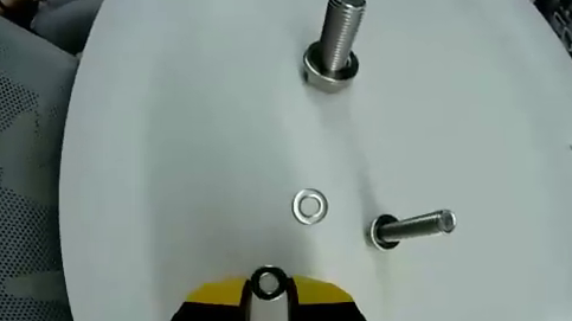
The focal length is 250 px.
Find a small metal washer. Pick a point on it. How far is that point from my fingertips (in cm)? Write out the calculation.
Where the fingertips would meet: pixel (281, 270), depth: about 12.8 cm
Small metal washer: pixel (308, 193), depth: about 13.4 cm
Ahead = object depth - fingertip depth = 13.4 - 12.8 = 0.6 cm
Right of the fingertips: about 1.5 cm
Down from the fingertips: about -4.2 cm
Distance = sqrt(ahead^2 + right^2 + down^2) = sqrt(0.6^2 + 1.5^2 + (-4.2)^2) = 4.5 cm
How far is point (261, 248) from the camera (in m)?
0.126
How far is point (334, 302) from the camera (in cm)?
8.2
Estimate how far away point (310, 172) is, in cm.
13.7
